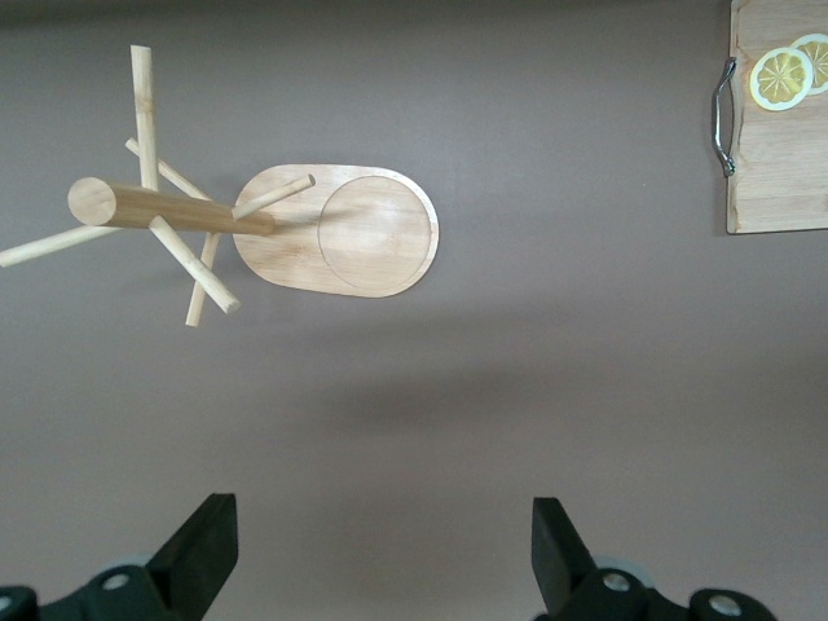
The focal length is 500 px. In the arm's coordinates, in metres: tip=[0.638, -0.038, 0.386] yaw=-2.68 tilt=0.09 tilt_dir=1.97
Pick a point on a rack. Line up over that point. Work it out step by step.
Rack: at (351, 229)
Spot straight below the gripper: (410, 310)
Gap right in the picture ≈ -0.061 m
Gap up in the picture ≈ 0.088 m
Picture right, in the arm's axes = (cos(yaw), sin(yaw)) = (cos(-2.68), sin(-2.68)) = (-0.895, -0.445)
Picture up, in the arm's axes = (-sin(yaw), cos(yaw)) = (0.445, -0.895)
Move = gap right × picture right + gap up × picture up = -0.061 × (-0.895, -0.445) + 0.088 × (0.445, -0.895) = (0.094, -0.052) m
Goal = tip + move = (0.638, -0.038) + (0.094, -0.052) = (0.732, -0.090) m
Distance to move = √(0.094² + (-0.052)²) = 0.107 m
Lined up to begin with (within 0.02 m)? 0.107 ≥ 0.02, so no
